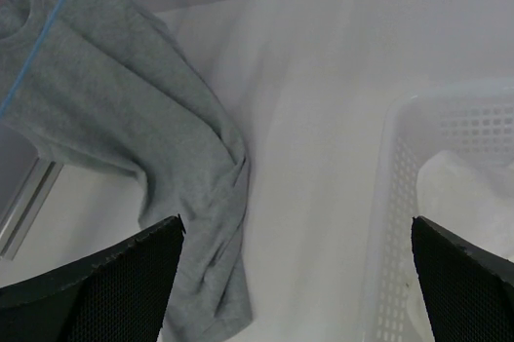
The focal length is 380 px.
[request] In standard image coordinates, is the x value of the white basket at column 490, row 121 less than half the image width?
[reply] no
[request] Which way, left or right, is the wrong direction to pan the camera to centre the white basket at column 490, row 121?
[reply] left
